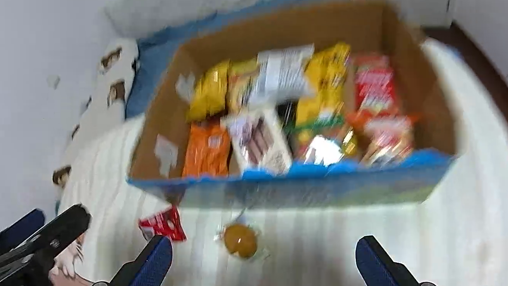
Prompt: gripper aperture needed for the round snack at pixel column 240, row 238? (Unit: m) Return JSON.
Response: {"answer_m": 0.045}

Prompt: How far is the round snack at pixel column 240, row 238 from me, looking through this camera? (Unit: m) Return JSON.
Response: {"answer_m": 0.280}

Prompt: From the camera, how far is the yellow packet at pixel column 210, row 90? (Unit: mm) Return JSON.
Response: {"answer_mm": 341}

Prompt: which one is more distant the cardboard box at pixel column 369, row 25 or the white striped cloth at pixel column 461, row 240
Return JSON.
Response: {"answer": "cardboard box"}

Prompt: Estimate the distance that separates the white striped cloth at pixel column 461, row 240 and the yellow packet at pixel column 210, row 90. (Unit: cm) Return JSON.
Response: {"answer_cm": 39.9}

